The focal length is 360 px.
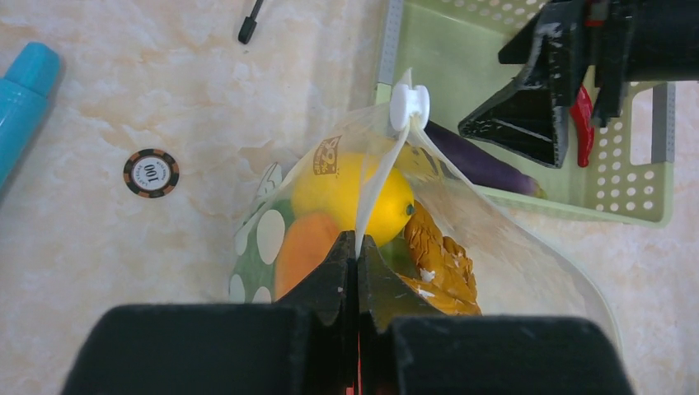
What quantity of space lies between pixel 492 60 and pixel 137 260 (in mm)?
392

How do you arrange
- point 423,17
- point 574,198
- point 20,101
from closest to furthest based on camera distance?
point 20,101, point 423,17, point 574,198

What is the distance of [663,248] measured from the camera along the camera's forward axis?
434 millimetres

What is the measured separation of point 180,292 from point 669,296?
54.5 centimetres

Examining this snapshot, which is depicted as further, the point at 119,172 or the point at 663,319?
the point at 663,319

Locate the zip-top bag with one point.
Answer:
(504, 263)

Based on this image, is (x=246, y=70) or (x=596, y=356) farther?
(x=246, y=70)

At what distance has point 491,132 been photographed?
258 millimetres

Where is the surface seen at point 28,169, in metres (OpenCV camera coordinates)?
(-0.241, -0.021, 0.260)

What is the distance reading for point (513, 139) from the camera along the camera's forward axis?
25.0cm

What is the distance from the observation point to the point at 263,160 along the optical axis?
30.9cm

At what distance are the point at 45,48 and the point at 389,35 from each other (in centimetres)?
24.8

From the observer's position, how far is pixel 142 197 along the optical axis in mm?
279

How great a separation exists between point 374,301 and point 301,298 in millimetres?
17

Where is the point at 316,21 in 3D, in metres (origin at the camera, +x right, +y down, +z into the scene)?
(-0.037, -0.167, 0.335)

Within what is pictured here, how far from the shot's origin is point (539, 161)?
24.2 centimetres

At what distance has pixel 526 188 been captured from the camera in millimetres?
341

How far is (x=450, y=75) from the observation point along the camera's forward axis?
14.54 inches
